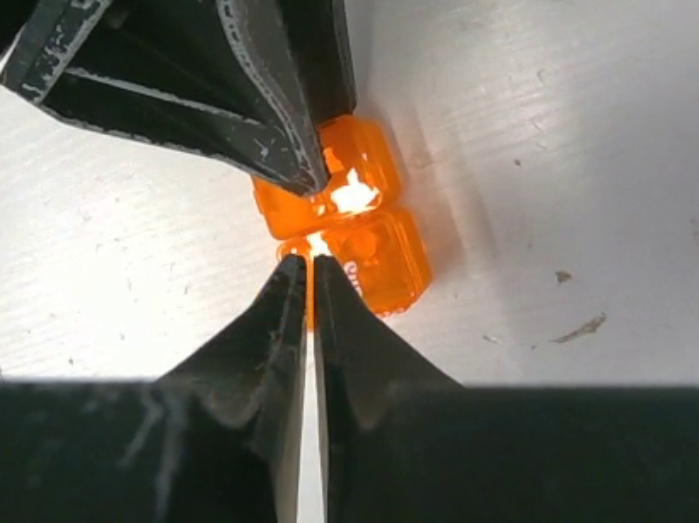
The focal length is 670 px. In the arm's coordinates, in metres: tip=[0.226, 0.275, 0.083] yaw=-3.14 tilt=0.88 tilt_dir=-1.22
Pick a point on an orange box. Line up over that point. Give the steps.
Orange box: at (365, 181)
Spot straight below the gripper: (372, 240)
Gap right in the picture: about -0.002 m
Gap up in the picture: about 0.017 m
Picture right, in the arm's axes = (cos(yaw), sin(yaw)) = (cos(-3.14), sin(-3.14)) = (-1.000, -0.002)
Picture up, in the arm's axes = (-sin(yaw), cos(yaw)) = (0.002, -1.000)
Move = gap right * picture right + gap up * picture up = -0.002 * (-1.000, -0.002) + 0.017 * (0.002, -1.000) = (0.002, -0.017) m
Goal = tip + move = (0.226, 0.275) + (0.002, -0.017) = (0.228, 0.258) m
Length of the move = sqrt(0.002^2 + (-0.017)^2) = 0.017 m
Lined up before moving (within 0.02 m)? 0.017 < 0.02, so yes
